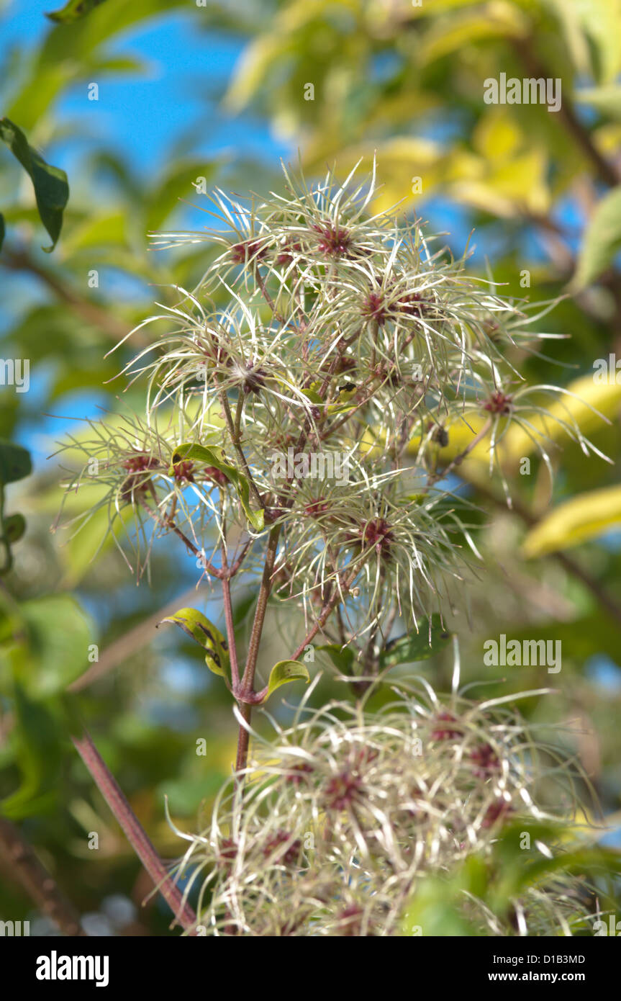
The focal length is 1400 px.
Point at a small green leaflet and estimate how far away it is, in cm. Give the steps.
Location: (226, 469)
Edges: (183, 443), (263, 515)
Apparent span = √((263 - 183)² + (515 - 443)²) = 108 px
Physical span ≈ 2.9 cm
Distance = focal length × physical span / apparent span = 1400 × 2.9 / 108 = 37.6 cm
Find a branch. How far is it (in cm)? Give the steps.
Location: (135, 832)
Edges: (79, 738), (193, 934)
Apparent span = √((193 - 79)² + (934 - 738)²) = 227 px
Physical span ≈ 6.4 cm
Distance = focal length × physical span / apparent span = 1400 × 6.4 / 227 = 39.5 cm
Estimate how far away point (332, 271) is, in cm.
39.7
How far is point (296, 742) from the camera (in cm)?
37.7
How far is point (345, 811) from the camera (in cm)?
36.0
